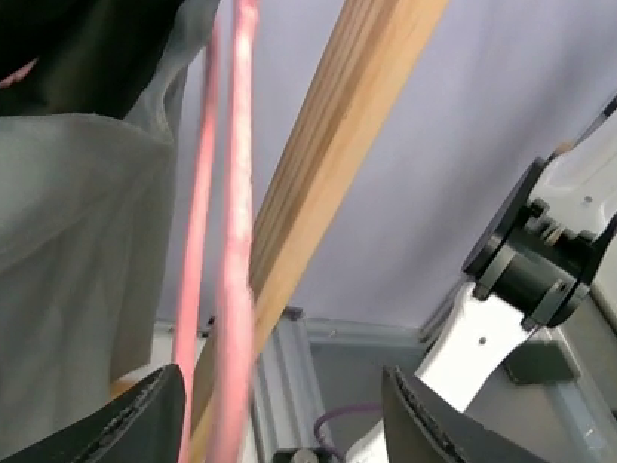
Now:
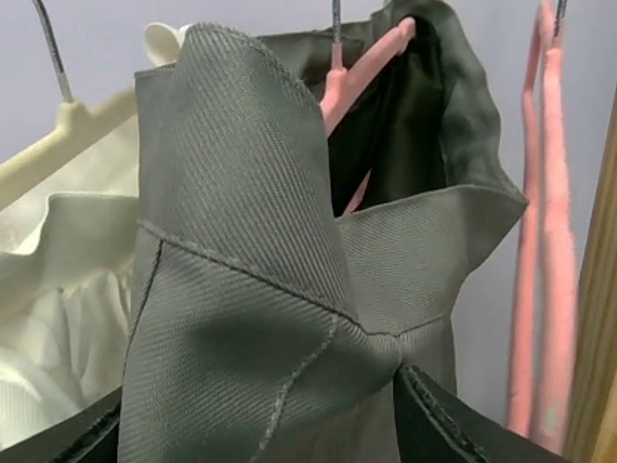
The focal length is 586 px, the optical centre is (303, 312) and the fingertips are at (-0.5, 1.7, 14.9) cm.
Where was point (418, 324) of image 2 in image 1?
out of view
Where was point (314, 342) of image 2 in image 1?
out of view
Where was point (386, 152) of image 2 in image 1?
[75, 29]
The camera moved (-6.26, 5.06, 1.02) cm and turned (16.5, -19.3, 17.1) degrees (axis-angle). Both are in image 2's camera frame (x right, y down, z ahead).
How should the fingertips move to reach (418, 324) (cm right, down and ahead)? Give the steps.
In image 1: out of view, so can't triangulate
Estimated depth ≈ 14.9 cm
Right of the camera = (x - centre x) · depth / focal length = (418 - 303) · 14.9 / 586 = 2.9 cm
Down from the camera = (y - centre y) · depth / focal length = (324 - 312) · 14.9 / 586 = 0.3 cm
From the fingertips = (right, down, depth) - fingertips = (2.9, 0.3, 14.9) - (-0.5, 1.7, 14.9) = (3.4, -1.4, 0.0) cm
Would closing now pinch that exact spot? maybe
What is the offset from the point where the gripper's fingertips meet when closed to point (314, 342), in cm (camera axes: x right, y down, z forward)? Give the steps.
In image 1: out of view, so can't triangulate
Estimated depth ≈ 10.0 cm
Right of the camera = (x - centre x) · depth / focal length = (314 - 303) · 10.0 / 586 = 0.2 cm
Down from the camera = (y - centre y) · depth / focal length = (342 - 312) · 10.0 / 586 = 0.5 cm
From the fingertips = (right, down, depth) - fingertips = (0.2, 0.5, 10.0) - (-0.5, 1.7, 14.9) = (0.7, -1.2, -4.9) cm
Would closing now pinch that exact spot? no
